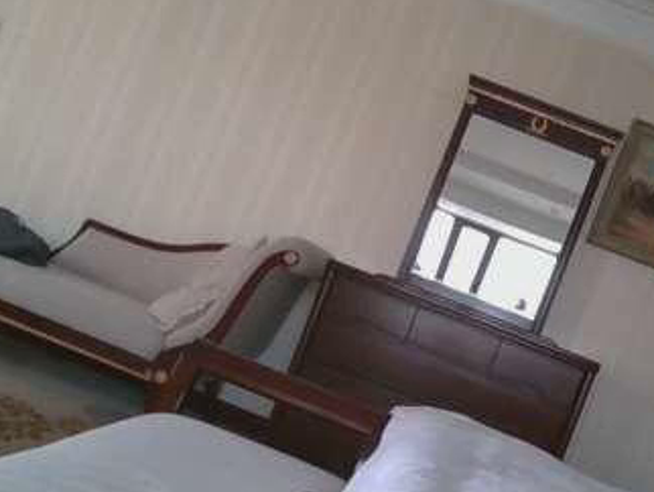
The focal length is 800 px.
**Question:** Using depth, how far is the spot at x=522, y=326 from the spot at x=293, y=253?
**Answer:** about 1.16 metres

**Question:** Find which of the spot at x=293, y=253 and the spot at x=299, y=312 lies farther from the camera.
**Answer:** the spot at x=299, y=312

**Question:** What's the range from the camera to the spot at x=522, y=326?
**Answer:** about 3.50 metres

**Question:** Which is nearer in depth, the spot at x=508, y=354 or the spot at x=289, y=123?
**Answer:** the spot at x=508, y=354

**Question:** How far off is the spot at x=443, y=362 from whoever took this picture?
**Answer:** about 3.14 metres

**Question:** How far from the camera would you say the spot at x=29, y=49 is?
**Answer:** about 4.02 metres

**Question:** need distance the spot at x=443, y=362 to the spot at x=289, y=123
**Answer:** about 1.37 metres

